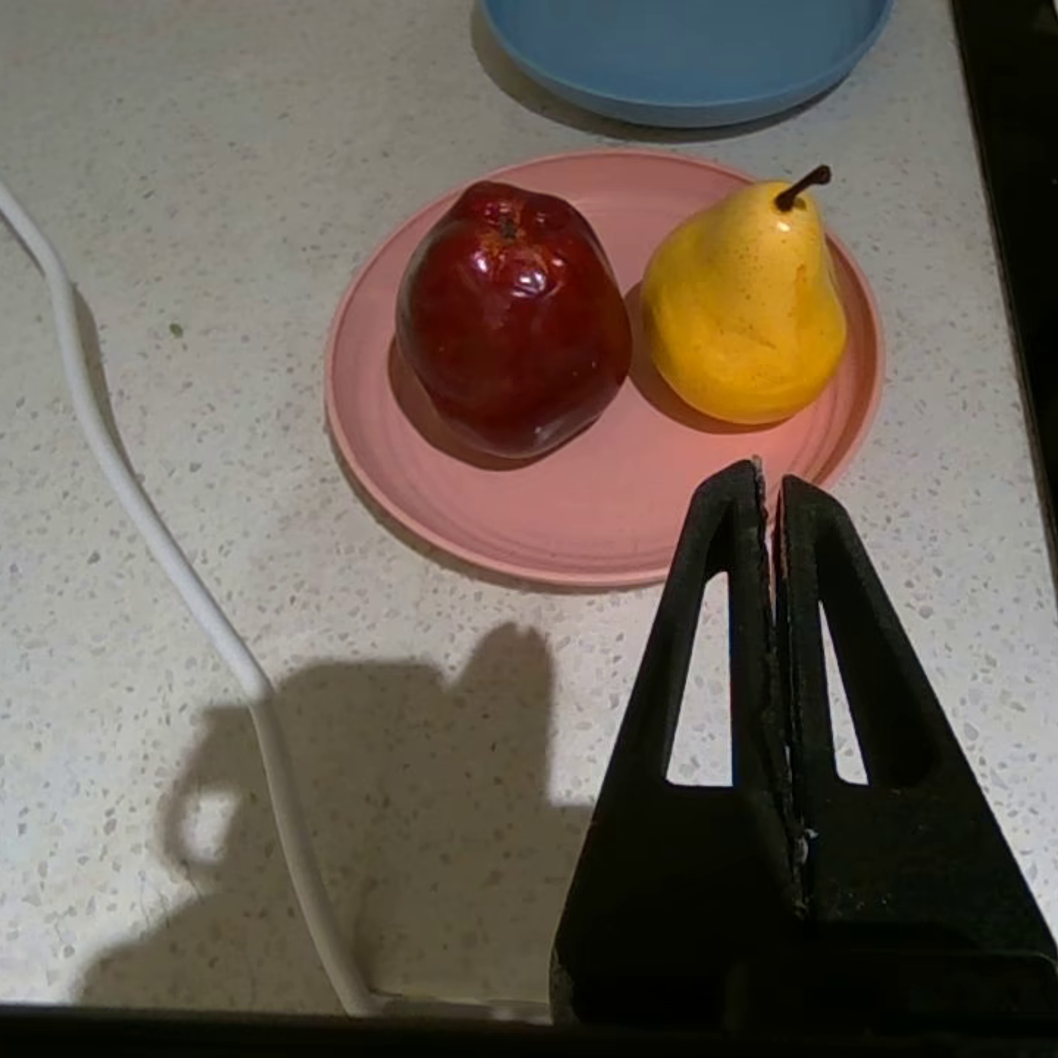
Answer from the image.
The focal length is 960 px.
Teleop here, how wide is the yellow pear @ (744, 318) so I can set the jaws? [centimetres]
6.2 cm
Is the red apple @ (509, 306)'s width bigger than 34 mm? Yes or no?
yes
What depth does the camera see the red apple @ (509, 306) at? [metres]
0.268 m
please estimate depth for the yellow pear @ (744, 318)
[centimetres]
28.9 cm
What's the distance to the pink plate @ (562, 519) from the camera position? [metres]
0.316 m
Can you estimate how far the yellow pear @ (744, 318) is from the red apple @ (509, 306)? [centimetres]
7.1 cm
